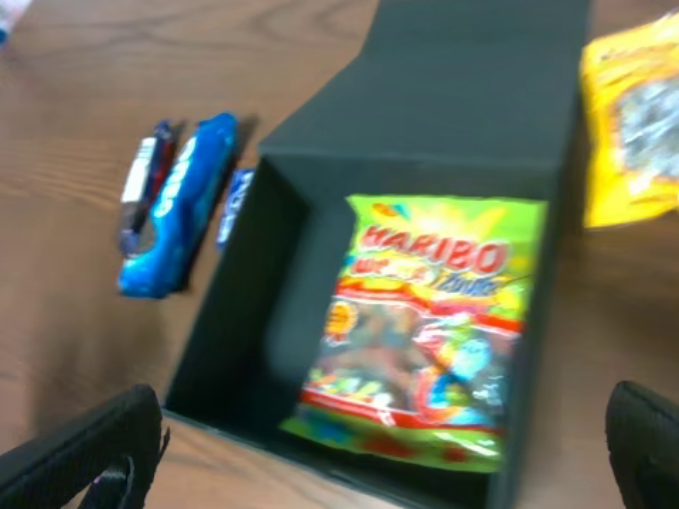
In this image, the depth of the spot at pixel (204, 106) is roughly 50.5 centimetres.
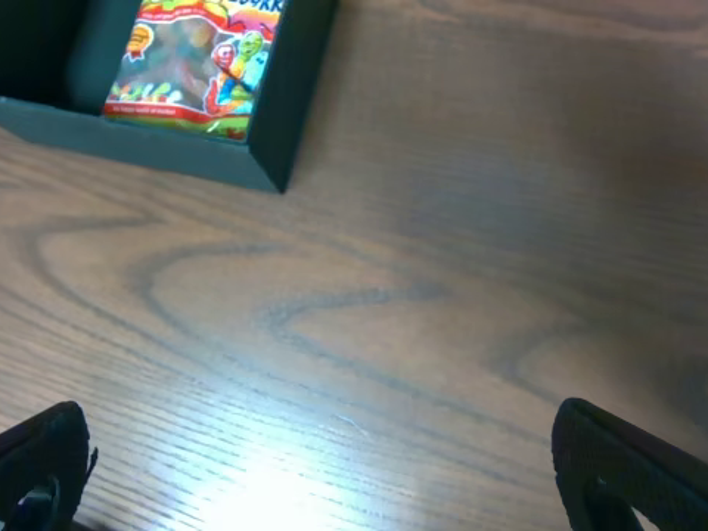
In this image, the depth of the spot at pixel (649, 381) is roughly 27.9 centimetres.
